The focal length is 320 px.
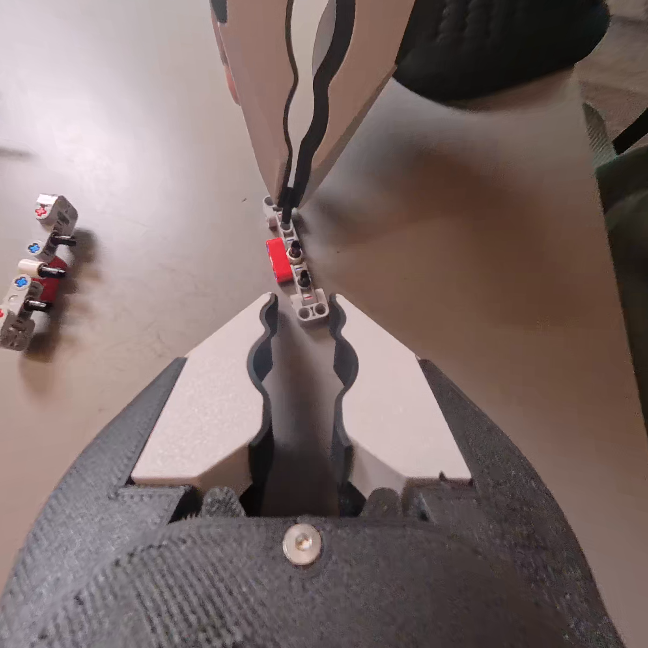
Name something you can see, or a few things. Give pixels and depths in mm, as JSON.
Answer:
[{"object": "pin", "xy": [286, 212], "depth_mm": 151}]

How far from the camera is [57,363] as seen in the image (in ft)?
0.438

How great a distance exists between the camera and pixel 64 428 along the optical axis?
4.98 inches

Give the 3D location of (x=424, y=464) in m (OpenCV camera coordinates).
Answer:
(0.021, 0.029, 0.067)

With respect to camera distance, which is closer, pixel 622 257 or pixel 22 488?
pixel 22 488

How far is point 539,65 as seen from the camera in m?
0.229

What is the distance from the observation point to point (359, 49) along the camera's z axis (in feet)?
0.359

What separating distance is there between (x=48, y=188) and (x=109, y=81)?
0.080 meters

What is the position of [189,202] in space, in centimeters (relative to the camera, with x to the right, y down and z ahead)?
(-7.3, -6.5, 16.8)

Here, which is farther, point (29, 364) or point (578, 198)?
point (578, 198)

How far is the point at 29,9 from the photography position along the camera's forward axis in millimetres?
192

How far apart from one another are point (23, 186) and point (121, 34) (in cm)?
12.3

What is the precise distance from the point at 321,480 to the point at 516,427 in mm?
97

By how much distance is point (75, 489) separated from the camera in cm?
5.8

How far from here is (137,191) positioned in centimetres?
16.5

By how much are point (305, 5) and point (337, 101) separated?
18.5cm

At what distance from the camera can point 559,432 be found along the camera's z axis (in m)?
0.159

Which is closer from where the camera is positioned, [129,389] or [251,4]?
[251,4]
